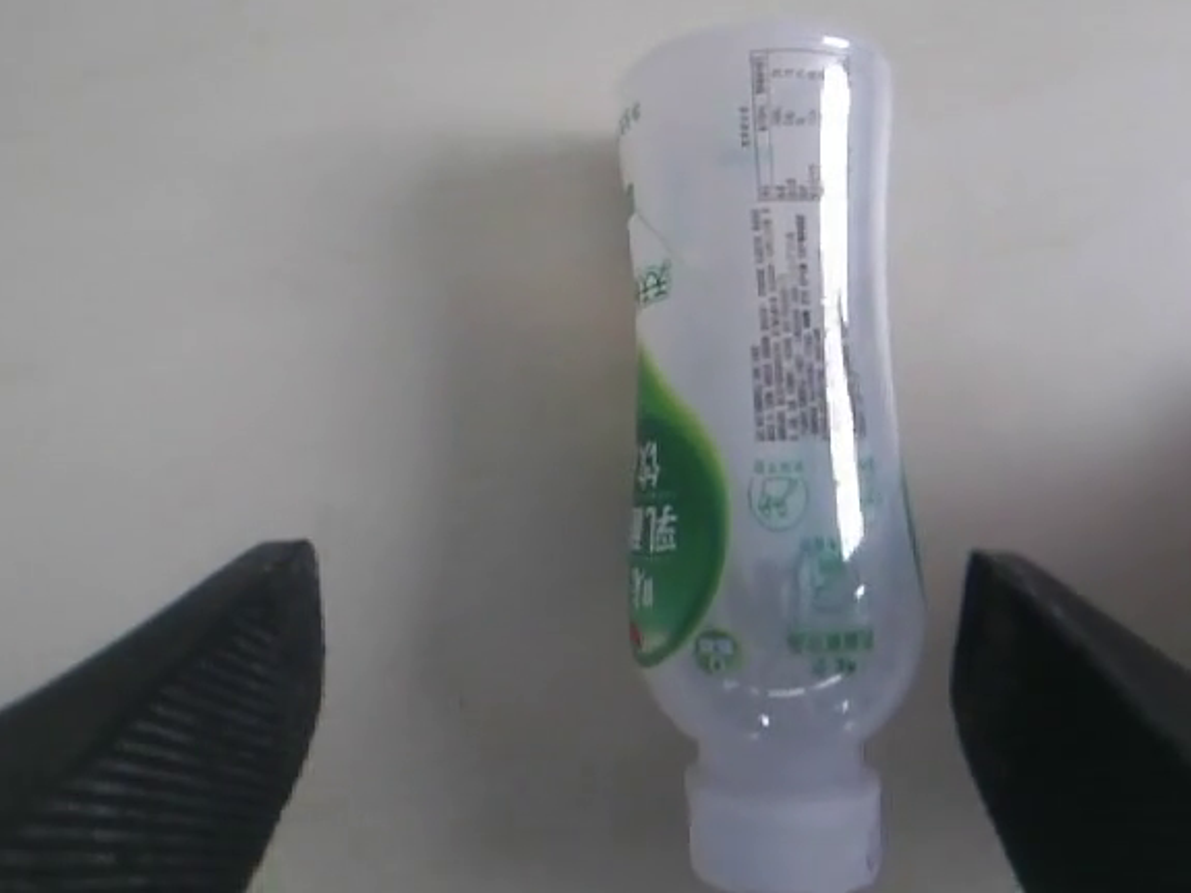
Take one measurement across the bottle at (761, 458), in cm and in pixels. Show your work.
True size: about 5.4 cm
Edges: (637, 461), (900, 455)
Size in the image = sqrt((900 - 637)^2 + (461 - 455)^2) = 263 px
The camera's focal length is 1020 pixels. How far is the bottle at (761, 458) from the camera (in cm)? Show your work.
Distance = focal length * true size / size in the image = 1020 * 5.4 / 263 = 20.9 cm
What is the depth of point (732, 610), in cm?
19.1
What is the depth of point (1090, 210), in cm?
27.7
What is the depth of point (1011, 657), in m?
0.105
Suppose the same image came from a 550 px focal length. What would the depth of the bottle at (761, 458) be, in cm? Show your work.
Distance = focal length * true size / size in the image = 550 * 5.4 / 263 = 11.3 cm
